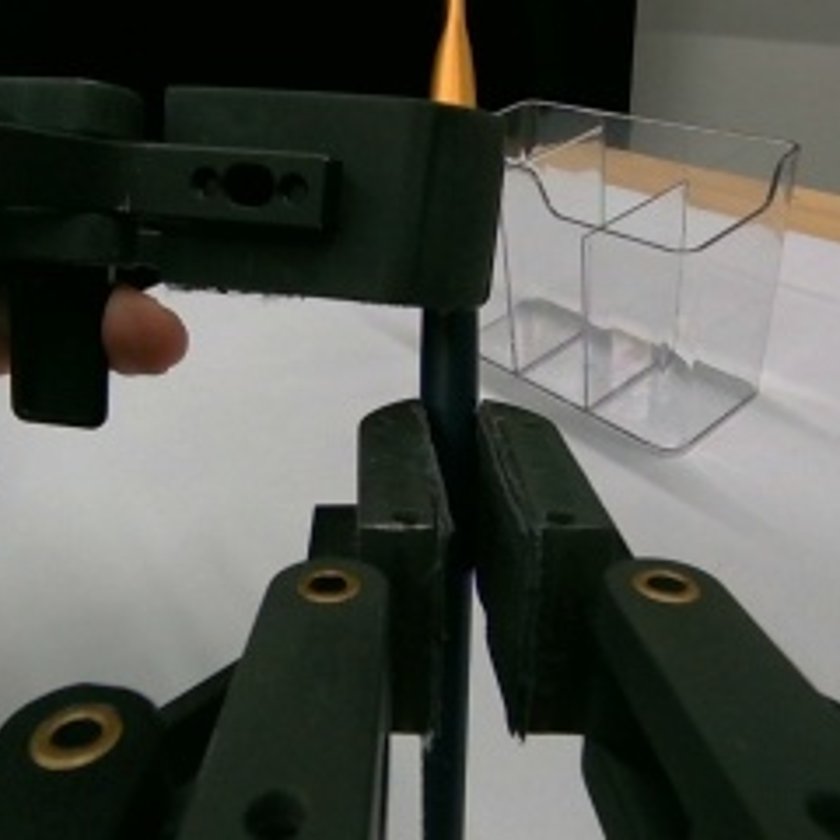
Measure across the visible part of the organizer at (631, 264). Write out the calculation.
Actual size ≈ 12.0 cm
Edges: (607, 426), (653, 121)
Size in pixels = √((653 − 607)² + (426 − 121)²) = 308 px
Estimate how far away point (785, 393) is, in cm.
30.5
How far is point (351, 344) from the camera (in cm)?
39.3
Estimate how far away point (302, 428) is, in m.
0.343
